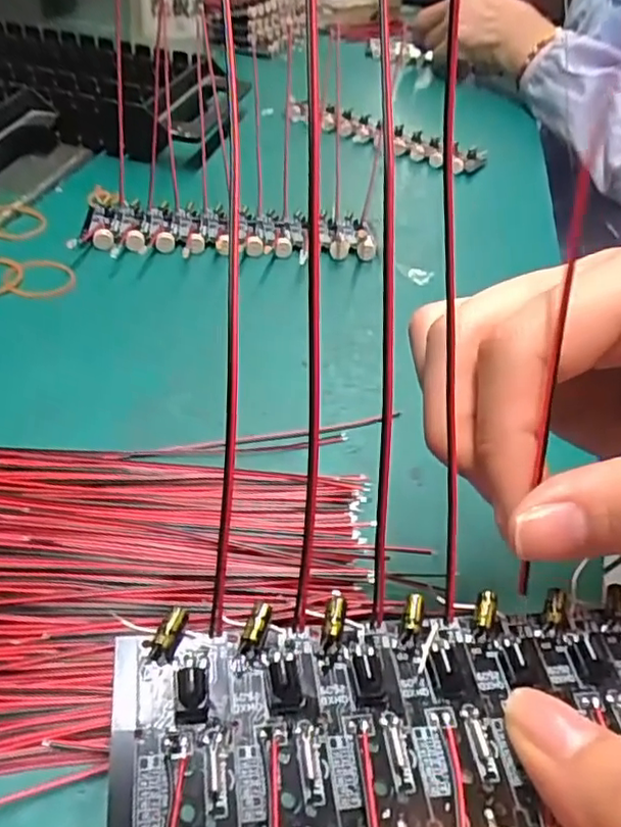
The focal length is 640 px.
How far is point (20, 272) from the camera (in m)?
0.305
